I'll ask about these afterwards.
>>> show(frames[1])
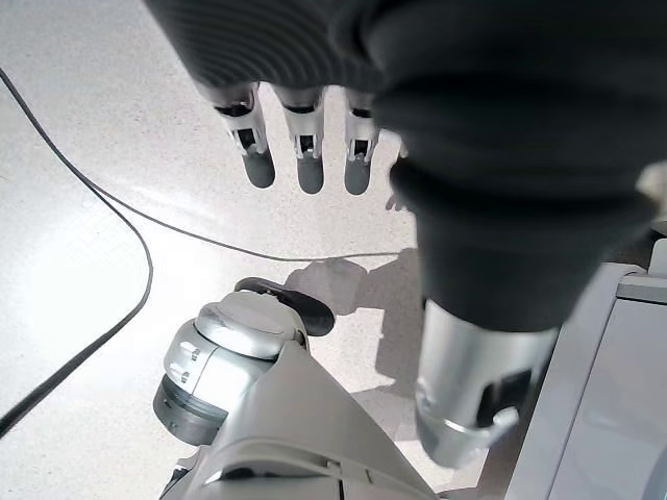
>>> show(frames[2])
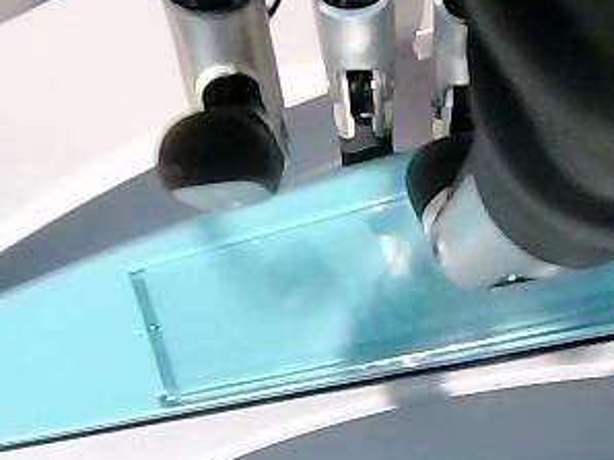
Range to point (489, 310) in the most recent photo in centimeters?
That's 11.4 cm.
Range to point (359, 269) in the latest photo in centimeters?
Roughly 12.6 cm.
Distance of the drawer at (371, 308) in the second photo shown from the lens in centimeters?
12.5 cm, roughly.
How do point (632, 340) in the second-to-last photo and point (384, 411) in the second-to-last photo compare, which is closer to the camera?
Closer: point (632, 340) in the second-to-last photo
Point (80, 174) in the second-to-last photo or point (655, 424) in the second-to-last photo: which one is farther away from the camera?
Point (80, 174) in the second-to-last photo is farther.
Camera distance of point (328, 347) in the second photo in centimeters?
The camera is 13.0 cm from point (328, 347) in the second photo.
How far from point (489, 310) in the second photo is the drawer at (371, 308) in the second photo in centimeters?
Close to 2.4 cm.
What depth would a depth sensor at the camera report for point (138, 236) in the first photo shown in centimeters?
That's 55.3 cm.
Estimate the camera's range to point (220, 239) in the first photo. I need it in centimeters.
Point (220, 239) in the first photo sits about 58.5 cm away.
